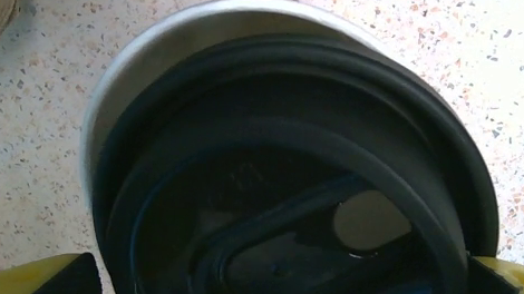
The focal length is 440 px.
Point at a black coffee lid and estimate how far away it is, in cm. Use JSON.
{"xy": [294, 202], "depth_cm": 8.3}
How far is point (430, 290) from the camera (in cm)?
8.3
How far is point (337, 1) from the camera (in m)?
0.190
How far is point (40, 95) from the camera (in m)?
0.225
